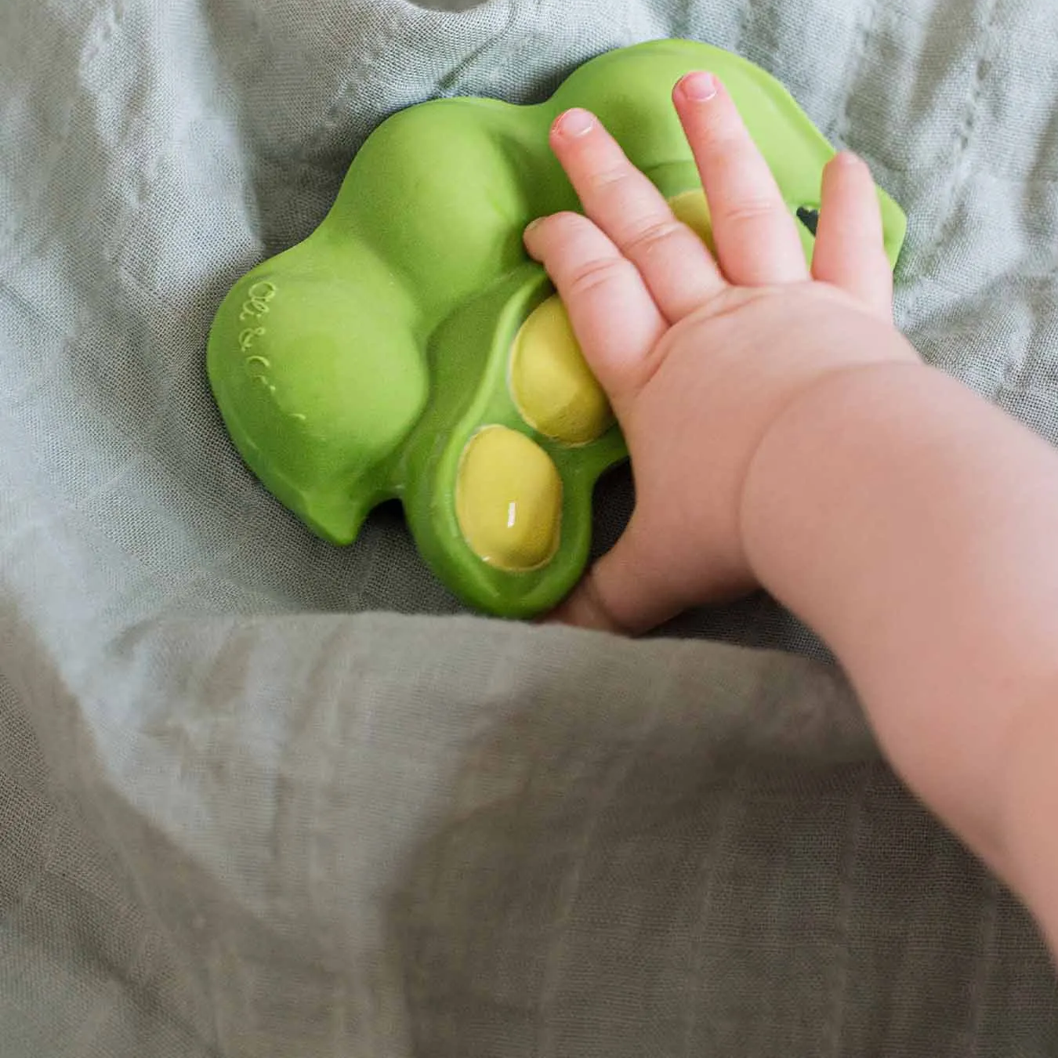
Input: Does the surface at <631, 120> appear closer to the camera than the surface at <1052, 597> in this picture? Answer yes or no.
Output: No
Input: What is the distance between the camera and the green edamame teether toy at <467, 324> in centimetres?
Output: 28.9
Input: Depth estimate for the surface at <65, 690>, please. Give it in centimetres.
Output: 25.3
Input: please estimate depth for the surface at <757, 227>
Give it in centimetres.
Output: 28.5
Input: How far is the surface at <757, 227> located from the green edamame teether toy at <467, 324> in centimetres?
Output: 4.8
